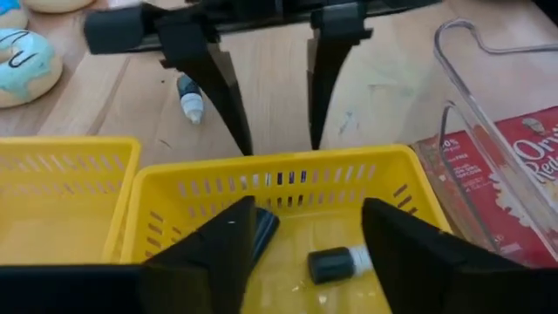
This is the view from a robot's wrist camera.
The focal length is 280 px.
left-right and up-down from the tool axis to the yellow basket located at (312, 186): Right: 0.9 cm; down: 2.1 cm
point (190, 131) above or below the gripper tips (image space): Above
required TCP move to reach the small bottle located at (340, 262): Right: 2.4 cm; down: 5.9 cm; forward: 3.7 cm
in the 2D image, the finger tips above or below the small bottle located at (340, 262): Above
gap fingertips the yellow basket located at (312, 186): 6.5 cm
